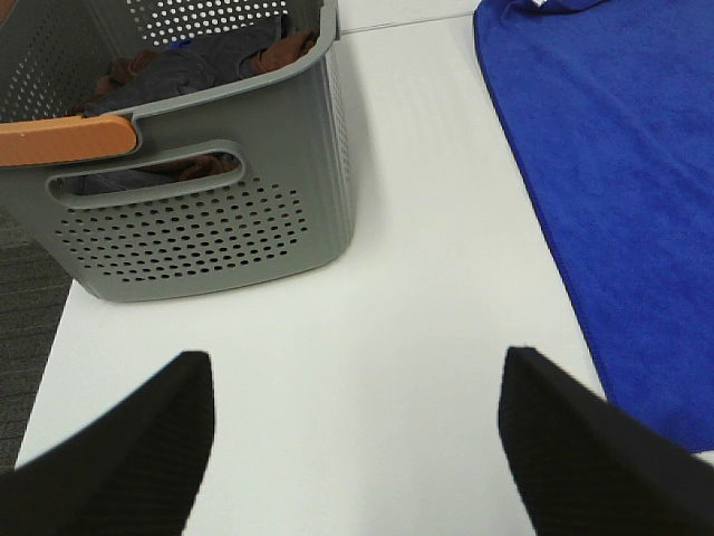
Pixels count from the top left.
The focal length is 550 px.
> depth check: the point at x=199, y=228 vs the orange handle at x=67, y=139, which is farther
The point at x=199, y=228
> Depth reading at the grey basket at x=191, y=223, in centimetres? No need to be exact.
38 centimeters
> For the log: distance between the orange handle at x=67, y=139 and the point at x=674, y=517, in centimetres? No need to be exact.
32 centimeters
